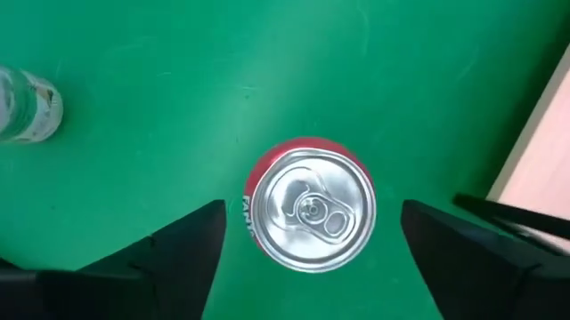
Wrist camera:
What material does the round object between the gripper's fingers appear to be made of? Metal, likely aluminum
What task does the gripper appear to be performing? Reaching to grasp a drink can
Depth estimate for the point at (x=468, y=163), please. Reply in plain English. Somewhere near 9.7 in.
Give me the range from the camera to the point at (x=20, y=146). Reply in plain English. Close to 9.2 in.
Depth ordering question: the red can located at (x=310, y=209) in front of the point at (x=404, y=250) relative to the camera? yes
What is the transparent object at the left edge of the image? It appears to be a clear bottle or jar with a label.
